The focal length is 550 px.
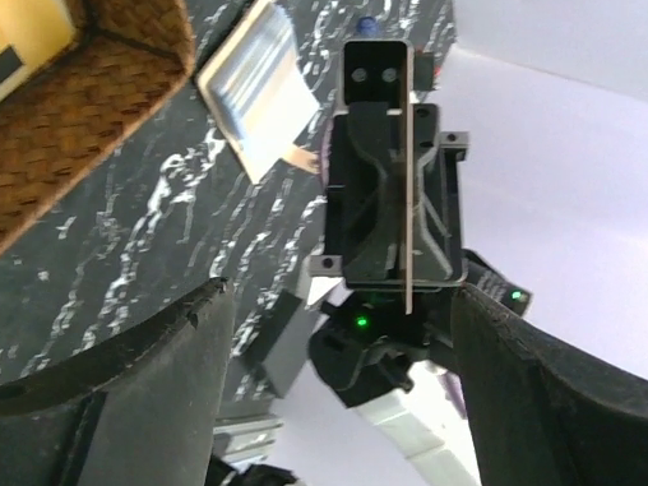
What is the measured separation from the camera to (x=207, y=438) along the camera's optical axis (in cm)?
12.7

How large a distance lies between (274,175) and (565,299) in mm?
533

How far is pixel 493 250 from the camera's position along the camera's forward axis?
0.904 metres

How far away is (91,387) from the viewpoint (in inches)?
3.06

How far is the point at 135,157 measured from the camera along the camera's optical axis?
1.295 feet

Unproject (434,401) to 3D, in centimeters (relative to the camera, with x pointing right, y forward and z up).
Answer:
(8.1, 40.1, -11.5)

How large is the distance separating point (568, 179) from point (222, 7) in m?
0.690

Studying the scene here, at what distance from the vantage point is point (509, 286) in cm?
34.3

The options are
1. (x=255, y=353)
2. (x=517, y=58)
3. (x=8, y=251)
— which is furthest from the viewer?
(x=517, y=58)

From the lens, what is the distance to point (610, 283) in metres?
0.840

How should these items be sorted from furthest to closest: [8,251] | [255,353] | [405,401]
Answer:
[255,353] > [405,401] > [8,251]

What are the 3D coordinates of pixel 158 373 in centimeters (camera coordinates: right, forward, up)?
(-2.8, 9.5, -2.2)

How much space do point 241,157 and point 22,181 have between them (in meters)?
0.266

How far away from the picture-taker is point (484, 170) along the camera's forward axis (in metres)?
0.941

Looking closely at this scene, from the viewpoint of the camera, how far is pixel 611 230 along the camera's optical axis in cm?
85.8

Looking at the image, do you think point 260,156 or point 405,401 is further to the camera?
point 260,156

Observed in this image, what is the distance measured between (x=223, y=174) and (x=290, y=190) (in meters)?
0.142

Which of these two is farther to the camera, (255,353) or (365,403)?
(255,353)

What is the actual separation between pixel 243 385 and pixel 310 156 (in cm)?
33.7

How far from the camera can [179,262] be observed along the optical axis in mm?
495

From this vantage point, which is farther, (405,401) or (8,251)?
(405,401)

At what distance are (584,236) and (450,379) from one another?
22.39 inches

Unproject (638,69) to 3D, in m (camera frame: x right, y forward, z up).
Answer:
(0.493, 0.829, 0.272)
